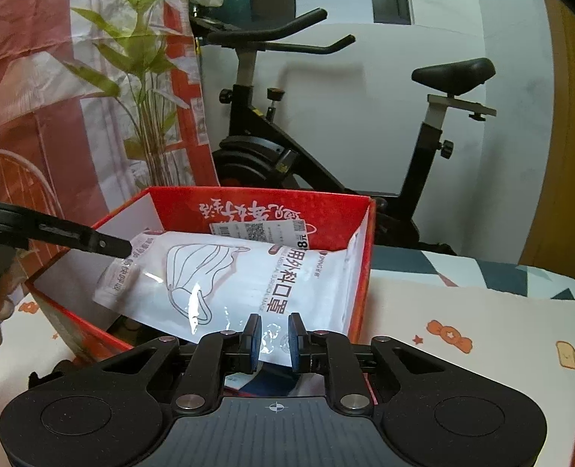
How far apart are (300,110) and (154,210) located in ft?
2.713

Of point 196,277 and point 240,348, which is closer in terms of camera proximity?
point 240,348

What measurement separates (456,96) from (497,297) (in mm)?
561

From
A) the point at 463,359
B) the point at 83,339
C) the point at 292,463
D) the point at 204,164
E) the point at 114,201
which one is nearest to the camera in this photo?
the point at 292,463

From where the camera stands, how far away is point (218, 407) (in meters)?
0.057

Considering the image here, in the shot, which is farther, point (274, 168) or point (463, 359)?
point (274, 168)

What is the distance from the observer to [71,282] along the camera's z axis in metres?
0.237

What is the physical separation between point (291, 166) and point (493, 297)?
67.9cm

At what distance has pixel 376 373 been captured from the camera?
0.276ft

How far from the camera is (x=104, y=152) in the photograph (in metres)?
0.487

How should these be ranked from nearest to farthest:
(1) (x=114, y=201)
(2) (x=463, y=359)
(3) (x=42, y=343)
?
(2) (x=463, y=359)
(3) (x=42, y=343)
(1) (x=114, y=201)

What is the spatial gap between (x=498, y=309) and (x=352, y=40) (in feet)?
2.871

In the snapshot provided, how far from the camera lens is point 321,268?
0.810ft

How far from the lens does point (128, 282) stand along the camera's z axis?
0.801 ft

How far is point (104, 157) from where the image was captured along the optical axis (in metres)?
0.492

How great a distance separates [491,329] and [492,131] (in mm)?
771

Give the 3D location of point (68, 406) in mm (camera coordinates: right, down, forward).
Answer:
(-53, 41, 42)

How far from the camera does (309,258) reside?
25.9cm

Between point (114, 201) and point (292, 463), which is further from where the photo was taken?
point (114, 201)

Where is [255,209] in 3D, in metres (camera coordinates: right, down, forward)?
(-0.036, -0.028, 0.317)

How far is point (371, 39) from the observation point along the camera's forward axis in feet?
2.586

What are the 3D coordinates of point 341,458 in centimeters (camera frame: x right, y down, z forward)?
(1.1, 4.3, 4.0)

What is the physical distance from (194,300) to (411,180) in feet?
2.292
